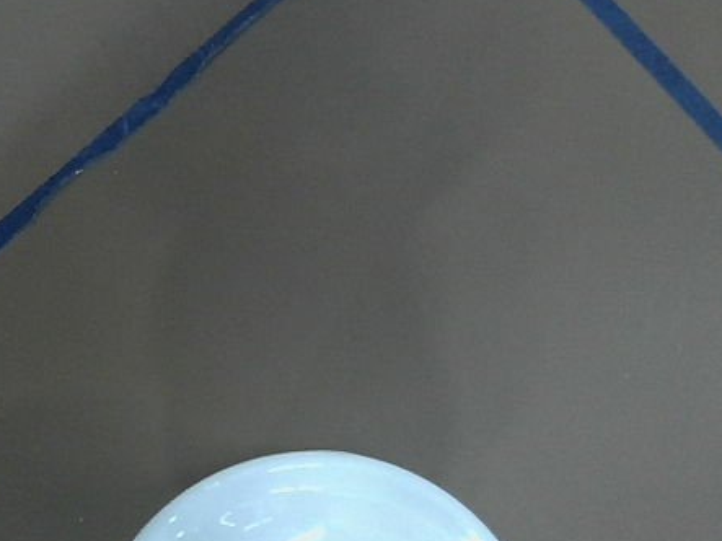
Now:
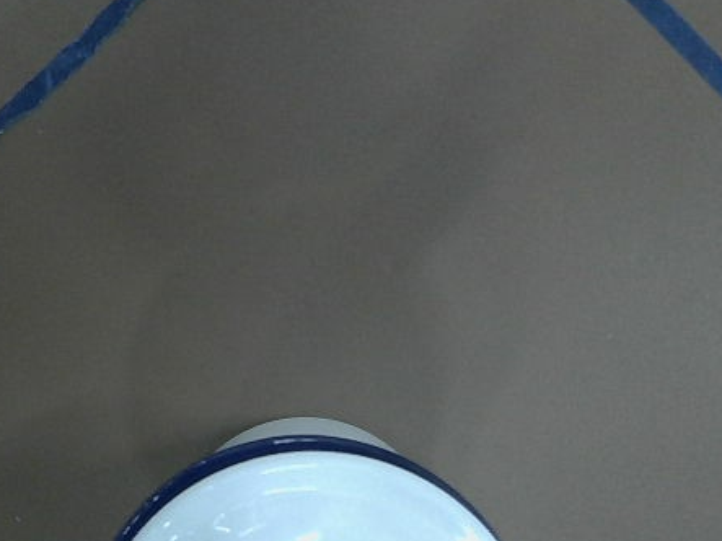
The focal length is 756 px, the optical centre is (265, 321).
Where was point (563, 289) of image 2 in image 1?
[583, 329]
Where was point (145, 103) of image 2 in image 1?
[211, 149]
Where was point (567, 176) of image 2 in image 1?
[590, 228]
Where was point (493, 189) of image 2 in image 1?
[521, 237]
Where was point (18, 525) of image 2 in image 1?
[81, 525]
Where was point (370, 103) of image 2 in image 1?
[413, 156]
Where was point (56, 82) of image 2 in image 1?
[132, 128]
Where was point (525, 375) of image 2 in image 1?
[547, 407]
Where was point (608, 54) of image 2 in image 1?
[630, 120]
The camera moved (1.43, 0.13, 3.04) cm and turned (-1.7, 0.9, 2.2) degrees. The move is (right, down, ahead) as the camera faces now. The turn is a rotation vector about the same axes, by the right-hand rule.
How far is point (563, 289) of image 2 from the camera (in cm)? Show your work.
Match in image 1: (583, 329)
Lens distortion: small
With the camera's turn undone = (583, 329) rotated by (1.7, -0.9, -2.2) degrees = (569, 295)
Shift in x = 569 - 563 = 6 px, too small to triangulate
Depth ≈ 27.4 cm
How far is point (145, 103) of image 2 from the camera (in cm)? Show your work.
Match in image 1: (211, 149)
Lens distortion: small
With the camera's turn undone = (211, 149) rotated by (1.7, -0.9, -2.2) degrees = (192, 127)
Shift in x = 192 - 145 = 47 px
Pixels from centre = 192 - 265 = -73 px
Depth = (focal length * move right - pixels from centre * move ahead) / shift = (756 * 1.43 - (-73) * 3.04) / 47 = (1081.08 - (-221.92)) / 47 = 1303 / 47 = 27.7 cm
